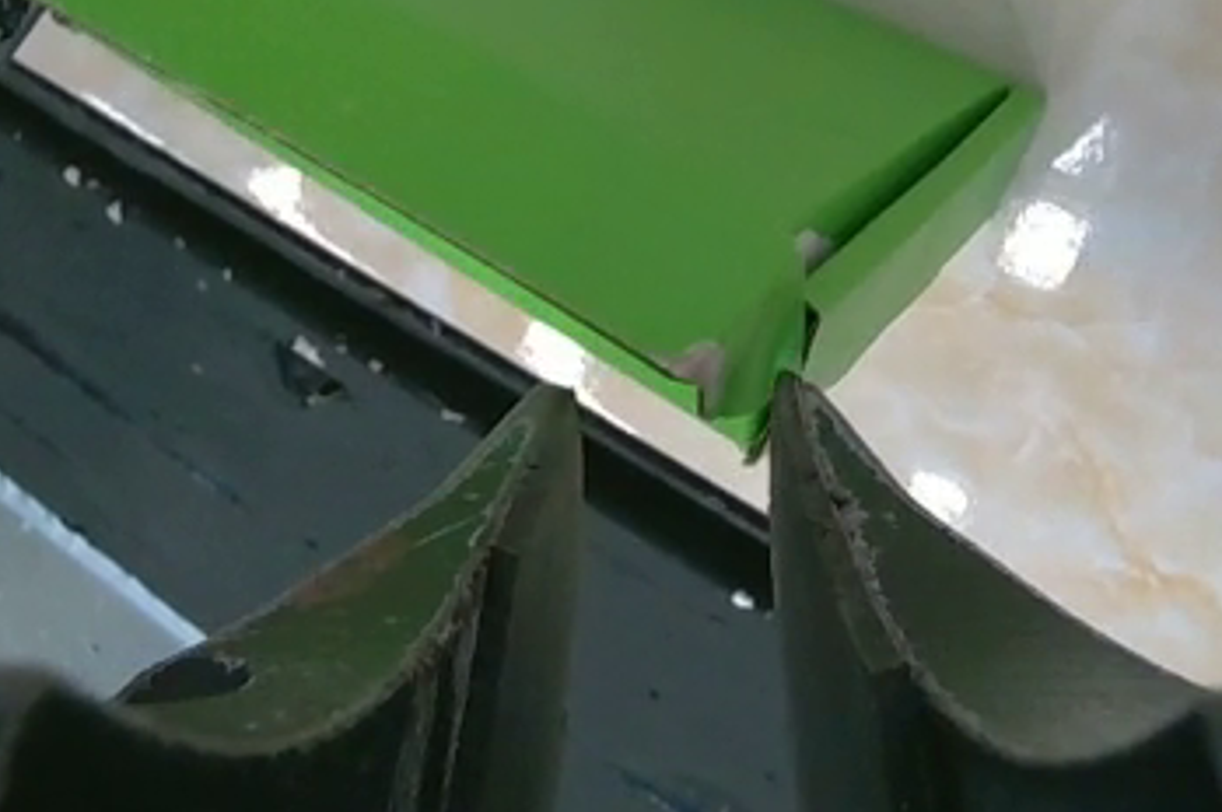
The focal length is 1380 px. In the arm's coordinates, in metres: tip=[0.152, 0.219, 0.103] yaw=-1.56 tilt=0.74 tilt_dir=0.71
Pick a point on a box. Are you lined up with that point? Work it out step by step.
Box: pixel (684, 155)
Where the gripper would land if lowered straight down: (676, 407)
Error right in the image ≈ -0.013 m
Error up in the image ≈ 0.020 m
Image right, in the arm's axes = (cos(yaw), sin(yaw)) = (cos(-1.56), sin(-1.56)) = (0.011, -1.000)
Image up, in the arm's axes = (-sin(yaw), cos(yaw)) = (1.000, 0.011)
Move = error right × image right + error up × image up = -0.013 × (0.011, -1.000) + 0.020 × (1.000, 0.011) = (0.020, 0.013) m
New position = tip + move = (0.152, 0.219) + (0.020, 0.013) = (0.172, 0.232) m
Length of the move = √(0.020² + 0.013²) = 0.024 m
Lined up (within 0.02 m)? 0.024 ≥ 0.02, so no
